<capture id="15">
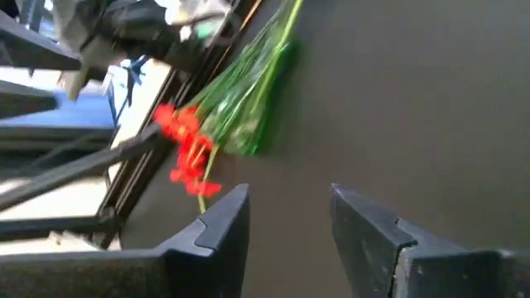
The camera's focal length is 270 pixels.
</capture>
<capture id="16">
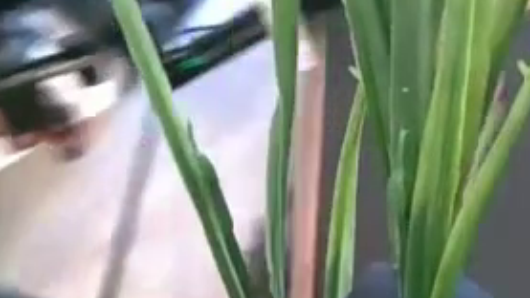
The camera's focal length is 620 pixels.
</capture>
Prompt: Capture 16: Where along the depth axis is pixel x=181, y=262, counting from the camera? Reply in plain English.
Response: Roughly 222.2 cm from the viewpoint.

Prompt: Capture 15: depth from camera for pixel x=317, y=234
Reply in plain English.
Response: 23.4 cm.

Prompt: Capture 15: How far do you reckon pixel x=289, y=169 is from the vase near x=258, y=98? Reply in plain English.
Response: Approximately 8.2 cm.

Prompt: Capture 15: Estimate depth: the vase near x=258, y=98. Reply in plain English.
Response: Roughly 27.9 cm from the viewpoint.

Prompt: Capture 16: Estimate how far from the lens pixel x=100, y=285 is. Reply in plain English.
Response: Roughly 247.0 cm.

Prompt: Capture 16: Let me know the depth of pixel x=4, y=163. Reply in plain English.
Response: Pixel x=4, y=163 sits about 386.7 cm away.

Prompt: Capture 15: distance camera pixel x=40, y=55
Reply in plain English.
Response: I'd say 18.9 cm.

